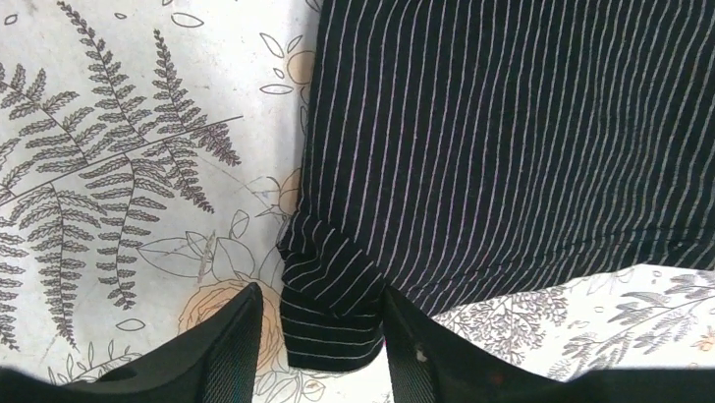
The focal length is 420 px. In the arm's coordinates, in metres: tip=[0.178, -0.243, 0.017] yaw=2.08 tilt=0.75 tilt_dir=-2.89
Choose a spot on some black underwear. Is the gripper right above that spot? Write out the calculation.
Black underwear: pixel (335, 316)
Going straight down, the gripper lands at: (319, 288)
Gap right in the image ≈ 0.006 m
Gap up in the image ≈ -0.011 m
Image right, in the arm's axes = (cos(yaw), sin(yaw)) = (cos(2.08), sin(2.08)) = (-0.487, 0.873)
Image up, in the arm's axes = (-sin(yaw), cos(yaw)) = (-0.873, -0.487)
Move = gap right * image right + gap up * image up = 0.006 * (-0.487, 0.873) + (-0.011) * (-0.873, -0.487) = (0.007, 0.011) m
Target = tip + move = (0.178, -0.243) + (0.007, 0.011) = (0.185, -0.232) m
Distance to move = sqrt(0.007^2 + 0.011^2) = 0.013 m
Lined up (within 0.02 m)? 0.013 < 0.02, so yes
